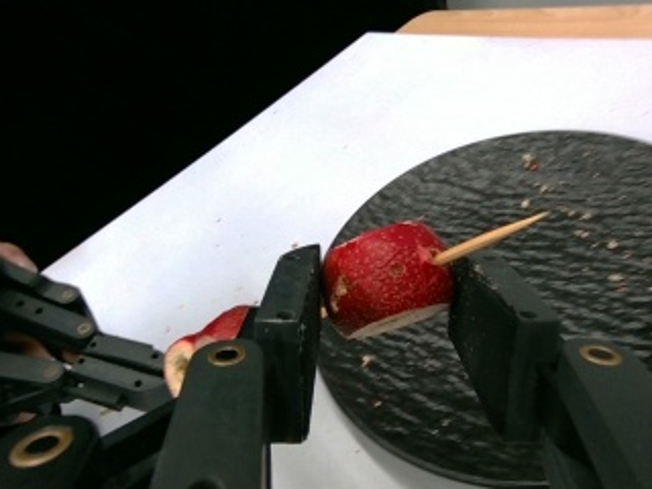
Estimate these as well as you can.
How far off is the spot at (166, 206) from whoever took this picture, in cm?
About 47.8 cm.
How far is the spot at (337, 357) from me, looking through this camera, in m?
About 0.222 m.
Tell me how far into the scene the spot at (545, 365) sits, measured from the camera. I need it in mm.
About 69 mm.
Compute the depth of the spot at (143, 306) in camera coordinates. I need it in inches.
About 14.5 in.
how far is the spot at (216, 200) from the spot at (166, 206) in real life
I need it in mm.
About 74 mm.
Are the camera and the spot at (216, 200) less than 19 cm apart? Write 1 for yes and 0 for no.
0
